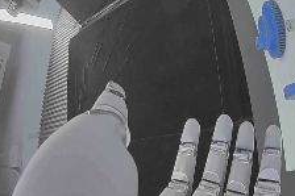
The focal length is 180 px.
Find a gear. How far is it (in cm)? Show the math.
Position in the image: (270, 30)
Edge pixels: (272, 0), (272, 57)
Size in pixels = 57 - 0 = 57 px
Actual size ≈ 5.6 cm
Distance from the camera = focal length * actual size / size in pixels = 180 * 5.6 / 57 = 17.7 cm
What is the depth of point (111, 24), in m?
1.411
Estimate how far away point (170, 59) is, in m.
1.003
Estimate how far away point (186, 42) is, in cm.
93.9
